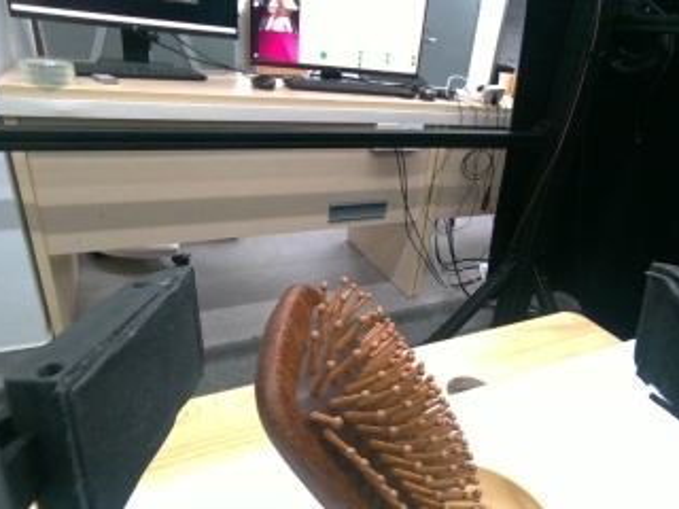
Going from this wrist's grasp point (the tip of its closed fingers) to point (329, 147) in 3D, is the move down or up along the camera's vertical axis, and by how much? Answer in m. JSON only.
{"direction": "up", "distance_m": 0.251}

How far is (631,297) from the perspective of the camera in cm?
133.2

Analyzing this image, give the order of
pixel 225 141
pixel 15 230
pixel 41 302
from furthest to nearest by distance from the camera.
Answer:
pixel 41 302 > pixel 15 230 > pixel 225 141

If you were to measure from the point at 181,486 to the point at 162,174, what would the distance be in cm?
106.3

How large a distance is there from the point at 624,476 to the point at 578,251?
1232 mm

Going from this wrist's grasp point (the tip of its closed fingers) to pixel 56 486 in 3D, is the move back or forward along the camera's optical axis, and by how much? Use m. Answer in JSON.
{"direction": "back", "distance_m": 0.052}

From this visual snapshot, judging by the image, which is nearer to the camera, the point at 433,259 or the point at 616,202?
the point at 616,202

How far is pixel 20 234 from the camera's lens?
1.160m

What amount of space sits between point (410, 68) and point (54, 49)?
4.361ft

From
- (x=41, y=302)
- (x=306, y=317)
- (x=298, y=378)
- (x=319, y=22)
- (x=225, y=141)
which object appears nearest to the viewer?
(x=298, y=378)

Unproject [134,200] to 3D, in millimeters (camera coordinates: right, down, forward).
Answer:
(-543, -144, 1263)

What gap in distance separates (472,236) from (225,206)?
1153mm

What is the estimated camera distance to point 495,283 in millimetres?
1453

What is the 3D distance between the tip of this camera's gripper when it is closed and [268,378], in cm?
5.3

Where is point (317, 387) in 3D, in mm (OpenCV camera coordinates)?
(-7, 40, 141)

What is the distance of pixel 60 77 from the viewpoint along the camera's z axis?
108.3cm

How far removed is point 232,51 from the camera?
188.4 centimetres

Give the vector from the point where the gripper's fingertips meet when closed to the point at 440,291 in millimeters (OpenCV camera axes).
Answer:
(396, 144, 1744)

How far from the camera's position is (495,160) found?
5.380 feet

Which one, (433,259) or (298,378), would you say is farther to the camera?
(433,259)

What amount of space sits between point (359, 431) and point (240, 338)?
1.411m

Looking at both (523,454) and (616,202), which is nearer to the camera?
(523,454)

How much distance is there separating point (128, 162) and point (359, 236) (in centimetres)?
110.2

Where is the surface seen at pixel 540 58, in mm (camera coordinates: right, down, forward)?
(540, -529, 1200)

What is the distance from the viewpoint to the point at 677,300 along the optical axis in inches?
3.05

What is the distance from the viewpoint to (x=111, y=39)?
5.540 feet

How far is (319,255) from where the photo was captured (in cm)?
205.8
